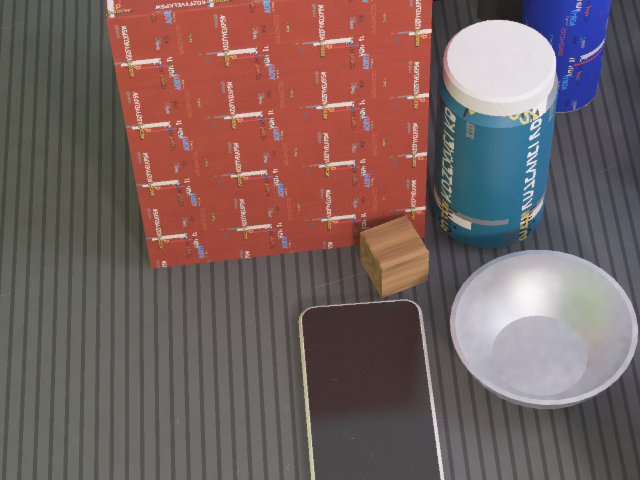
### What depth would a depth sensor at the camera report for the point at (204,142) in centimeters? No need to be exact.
~96 centimeters

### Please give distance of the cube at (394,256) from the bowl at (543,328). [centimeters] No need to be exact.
~10 centimeters

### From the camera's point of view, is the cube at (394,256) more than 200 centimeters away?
no

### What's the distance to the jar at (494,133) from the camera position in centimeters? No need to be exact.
~96 centimeters

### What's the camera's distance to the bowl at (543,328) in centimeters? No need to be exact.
~101 centimeters

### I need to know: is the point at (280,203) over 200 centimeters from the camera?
no

